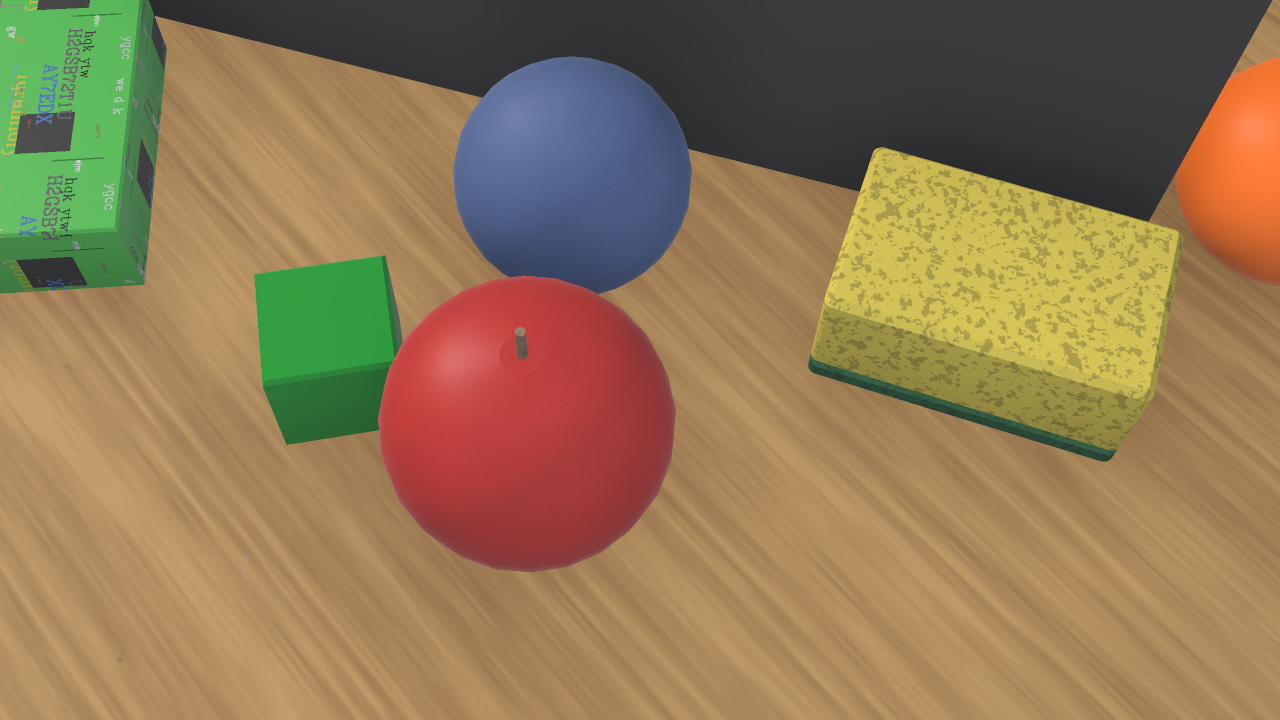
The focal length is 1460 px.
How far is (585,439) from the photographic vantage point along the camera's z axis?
1.101ft

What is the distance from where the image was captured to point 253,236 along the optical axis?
1.432ft

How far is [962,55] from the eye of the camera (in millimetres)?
390

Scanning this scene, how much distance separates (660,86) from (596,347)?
0.122 meters

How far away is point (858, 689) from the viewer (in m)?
0.371

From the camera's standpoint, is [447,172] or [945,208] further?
[447,172]

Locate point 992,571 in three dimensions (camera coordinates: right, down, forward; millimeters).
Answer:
(94, 56, 388)

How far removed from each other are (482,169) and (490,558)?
0.341 feet

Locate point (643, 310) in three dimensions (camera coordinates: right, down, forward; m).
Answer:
(0.001, -0.015, 0.427)

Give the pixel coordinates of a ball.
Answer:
(572, 174)

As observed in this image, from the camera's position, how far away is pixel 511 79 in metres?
0.393

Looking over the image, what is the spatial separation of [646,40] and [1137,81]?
0.136 m

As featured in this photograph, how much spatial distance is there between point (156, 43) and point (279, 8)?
40mm

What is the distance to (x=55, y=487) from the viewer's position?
0.394 metres

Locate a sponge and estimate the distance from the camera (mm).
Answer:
[999,304], 386 mm

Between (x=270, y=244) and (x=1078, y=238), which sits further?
(x=270, y=244)

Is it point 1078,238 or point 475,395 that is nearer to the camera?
point 475,395

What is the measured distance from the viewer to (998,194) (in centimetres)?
40.4

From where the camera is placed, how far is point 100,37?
437 mm
